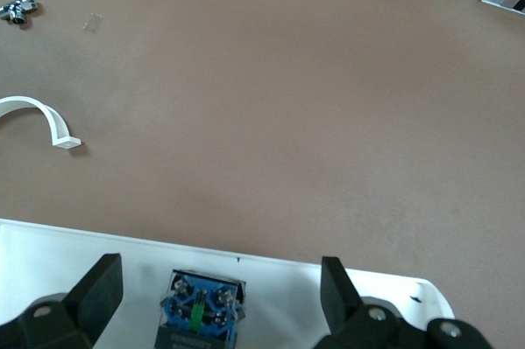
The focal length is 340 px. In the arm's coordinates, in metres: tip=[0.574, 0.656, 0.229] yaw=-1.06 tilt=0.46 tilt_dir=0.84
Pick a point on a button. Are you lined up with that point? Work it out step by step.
Button: pixel (200, 312)
Going straight down, the gripper lands at: (231, 262)
Offset right in the picture ≈ -0.011 m
Offset up in the picture ≈ -0.022 m
Picture right, in the arm's axes = (cos(yaw), sin(yaw)) = (cos(-1.06), sin(-1.06)) = (0.489, -0.872)
Picture up, in the arm's axes = (-sin(yaw), cos(yaw)) = (0.872, 0.489)
Move = offset right * picture right + offset up * picture up = -0.011 * (0.489, -0.872) + (-0.022) * (0.872, 0.489) = (-0.025, -0.001) m
Target = tip + move = (0.574, 0.656) + (-0.025, -0.001) = (0.549, 0.655) m
Distance to move = sqrt((-0.025)^2 + (-0.001)^2) = 0.025 m
Lined up (within 0.02 m)? 0.025 >= 0.02, so no
